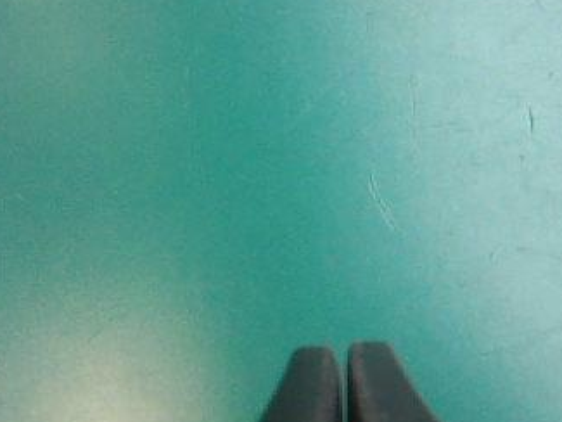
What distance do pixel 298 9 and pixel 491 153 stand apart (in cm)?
8.2

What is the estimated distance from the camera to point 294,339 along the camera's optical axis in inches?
10.64

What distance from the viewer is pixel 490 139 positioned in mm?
269

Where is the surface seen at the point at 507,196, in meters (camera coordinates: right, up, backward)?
(0.071, 0.005, -0.265)

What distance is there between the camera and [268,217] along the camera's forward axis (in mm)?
278

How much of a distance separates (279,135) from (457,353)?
0.090 m

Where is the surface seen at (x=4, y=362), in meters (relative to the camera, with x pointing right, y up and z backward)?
(-0.089, -0.049, -0.287)

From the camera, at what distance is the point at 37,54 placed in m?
0.304

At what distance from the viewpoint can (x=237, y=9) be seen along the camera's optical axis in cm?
29.2

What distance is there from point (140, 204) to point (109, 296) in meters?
0.031

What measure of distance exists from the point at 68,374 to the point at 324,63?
131 millimetres

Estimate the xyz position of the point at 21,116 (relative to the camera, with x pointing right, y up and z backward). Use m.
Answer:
(-0.089, 0.033, -0.301)

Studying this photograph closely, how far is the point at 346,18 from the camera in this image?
11.21 inches

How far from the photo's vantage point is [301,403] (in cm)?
9.8

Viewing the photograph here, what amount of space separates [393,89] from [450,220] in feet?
0.156

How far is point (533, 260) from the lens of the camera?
261mm

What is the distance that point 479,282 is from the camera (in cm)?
26.3

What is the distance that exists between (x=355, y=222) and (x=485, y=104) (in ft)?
0.186
